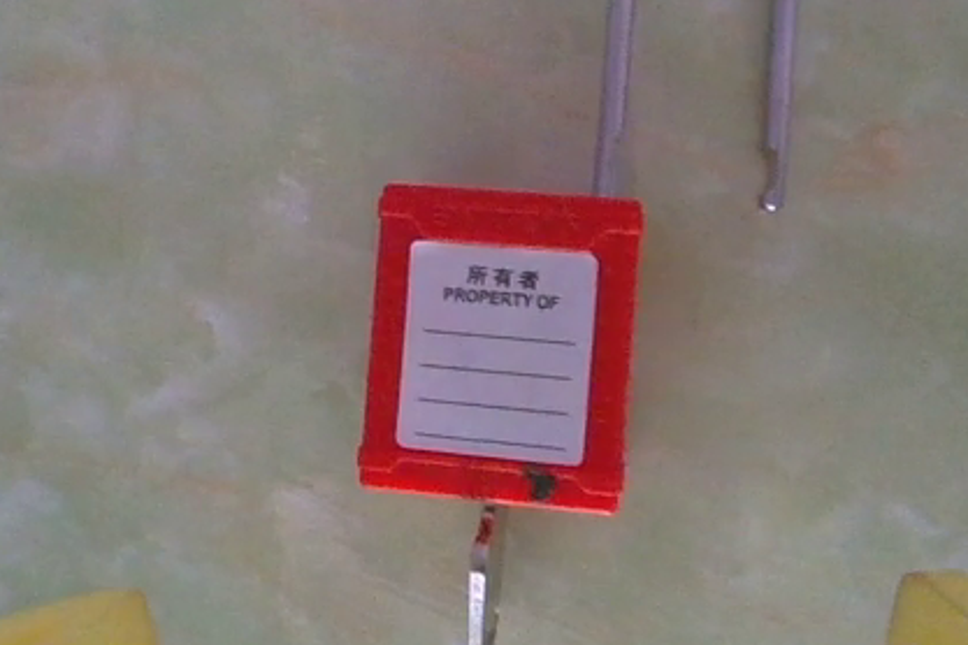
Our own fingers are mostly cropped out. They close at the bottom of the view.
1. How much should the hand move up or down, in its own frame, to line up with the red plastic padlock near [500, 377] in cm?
0.4 centimetres up
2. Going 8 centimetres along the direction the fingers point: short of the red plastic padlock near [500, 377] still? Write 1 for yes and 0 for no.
0
